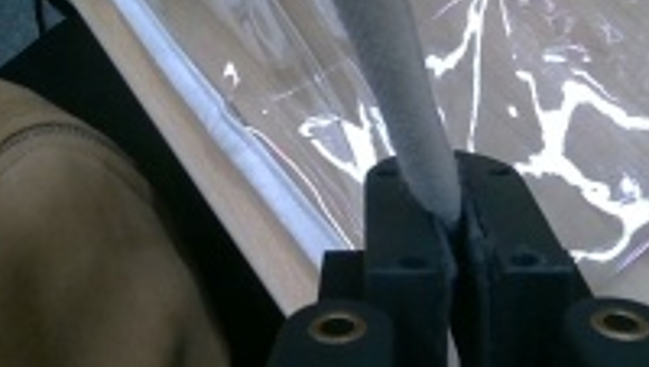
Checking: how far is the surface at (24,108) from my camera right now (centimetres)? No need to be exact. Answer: About 25 centimetres.
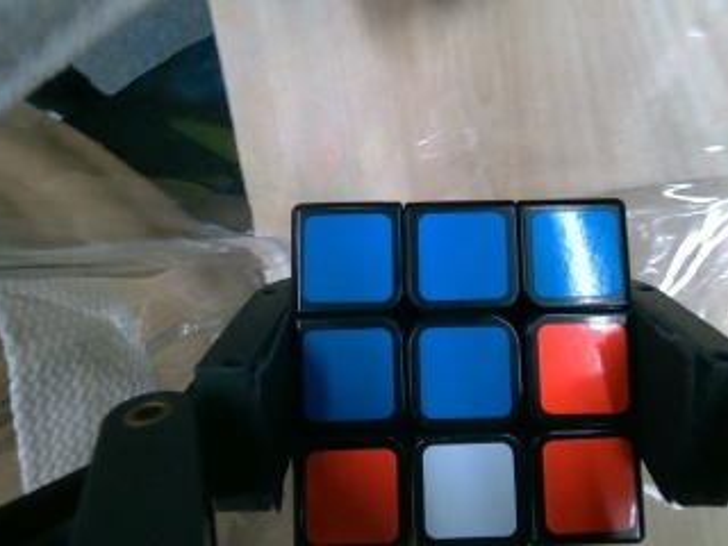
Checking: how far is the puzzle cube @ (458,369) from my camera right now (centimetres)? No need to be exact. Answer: About 8 centimetres.
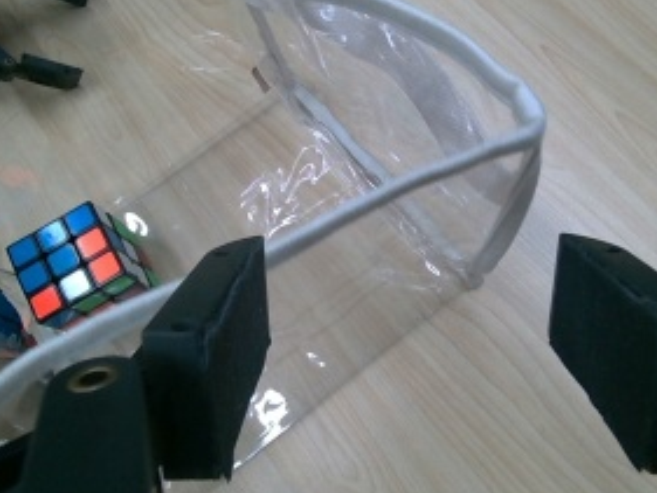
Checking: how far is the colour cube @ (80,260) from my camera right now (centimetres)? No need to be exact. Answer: About 31 centimetres.
